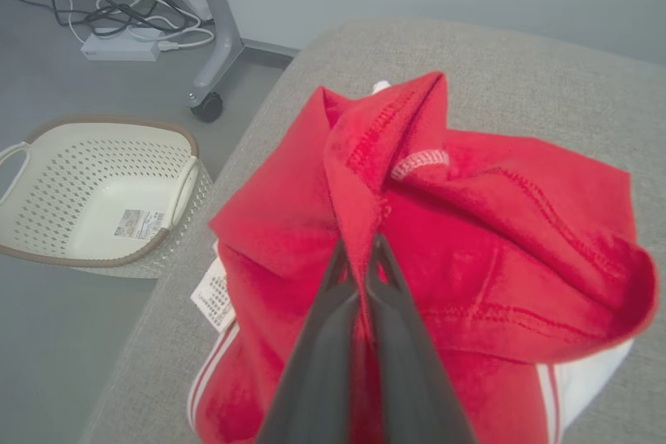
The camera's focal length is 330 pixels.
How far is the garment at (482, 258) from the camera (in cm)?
13.3
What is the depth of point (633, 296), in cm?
11.3
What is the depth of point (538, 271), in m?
0.121
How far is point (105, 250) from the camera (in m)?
0.558
